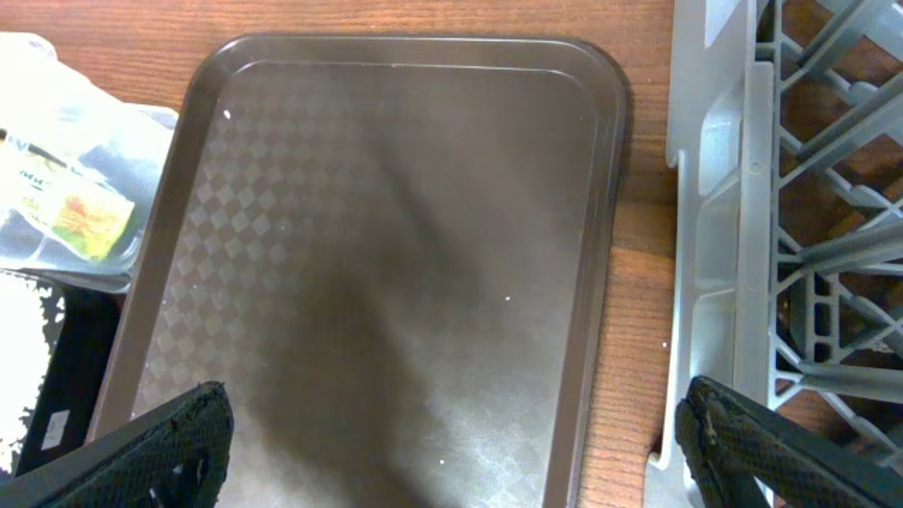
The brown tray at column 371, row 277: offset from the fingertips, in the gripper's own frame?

left by 0.048 m; down by 0.061 m; forward by 0.180 m

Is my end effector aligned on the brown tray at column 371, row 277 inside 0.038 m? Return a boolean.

false

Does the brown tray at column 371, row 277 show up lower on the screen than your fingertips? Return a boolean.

false

